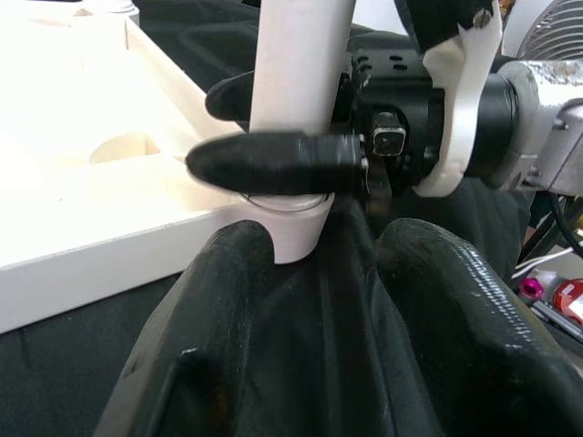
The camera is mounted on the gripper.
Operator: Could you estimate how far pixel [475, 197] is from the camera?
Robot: 27.4 cm
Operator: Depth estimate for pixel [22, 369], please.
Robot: 12.9 cm
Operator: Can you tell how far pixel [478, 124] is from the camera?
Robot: 14.5 cm
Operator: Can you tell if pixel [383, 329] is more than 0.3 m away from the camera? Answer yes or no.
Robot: no
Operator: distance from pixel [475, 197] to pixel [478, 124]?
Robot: 14.5 cm
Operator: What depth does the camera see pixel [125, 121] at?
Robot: 22.9 cm
